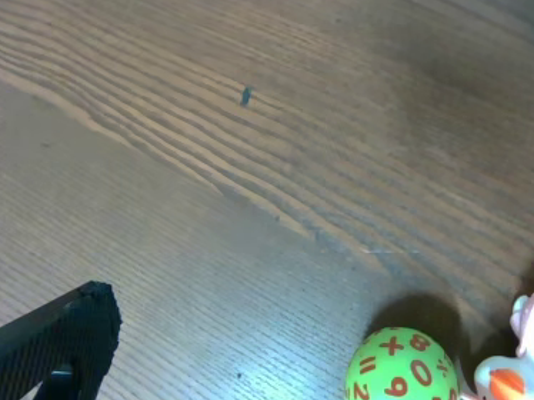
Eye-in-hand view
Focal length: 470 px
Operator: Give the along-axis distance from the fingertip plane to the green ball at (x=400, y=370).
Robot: 10.1 cm
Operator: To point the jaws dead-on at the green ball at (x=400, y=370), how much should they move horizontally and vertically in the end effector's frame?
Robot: right 3.9 cm, down 14.8 cm
